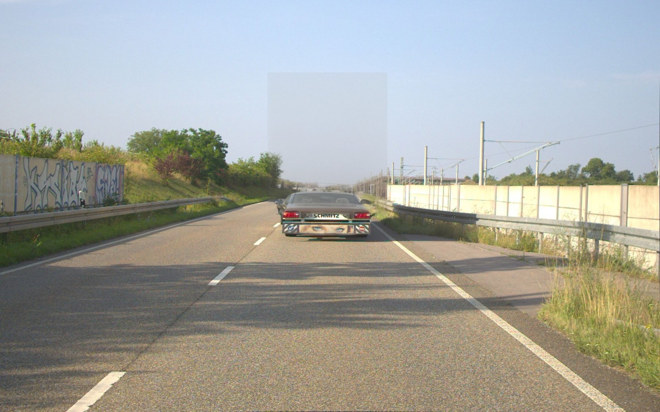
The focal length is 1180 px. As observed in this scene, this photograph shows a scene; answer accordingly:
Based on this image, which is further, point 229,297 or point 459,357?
point 229,297

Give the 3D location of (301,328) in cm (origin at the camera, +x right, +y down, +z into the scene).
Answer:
(-27, 128, 1202)

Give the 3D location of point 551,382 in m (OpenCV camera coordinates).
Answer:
(1.70, 1.37, 8.97)

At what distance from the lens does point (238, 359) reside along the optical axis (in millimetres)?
10000

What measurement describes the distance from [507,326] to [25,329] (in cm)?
492

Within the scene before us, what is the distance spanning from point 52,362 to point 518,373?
381cm

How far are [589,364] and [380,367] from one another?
1.77 meters

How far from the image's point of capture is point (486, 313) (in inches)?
528

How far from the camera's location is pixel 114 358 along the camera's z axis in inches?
392

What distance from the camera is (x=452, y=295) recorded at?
15477mm

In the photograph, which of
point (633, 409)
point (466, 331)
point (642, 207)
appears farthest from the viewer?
point (642, 207)

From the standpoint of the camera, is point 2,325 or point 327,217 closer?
point 2,325

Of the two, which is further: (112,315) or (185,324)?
(112,315)

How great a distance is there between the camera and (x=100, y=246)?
86.4 feet

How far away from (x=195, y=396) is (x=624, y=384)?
322cm

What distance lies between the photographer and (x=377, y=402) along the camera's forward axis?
811cm

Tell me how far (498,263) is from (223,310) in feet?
27.8

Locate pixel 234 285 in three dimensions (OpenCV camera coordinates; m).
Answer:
(-1.32, 1.17, 16.72)

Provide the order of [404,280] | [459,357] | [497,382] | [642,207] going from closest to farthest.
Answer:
[497,382], [459,357], [404,280], [642,207]

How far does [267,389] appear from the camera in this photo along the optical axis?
28.1ft

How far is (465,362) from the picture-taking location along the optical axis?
32.5 feet

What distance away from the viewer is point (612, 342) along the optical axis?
10260mm

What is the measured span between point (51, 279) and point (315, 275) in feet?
13.2
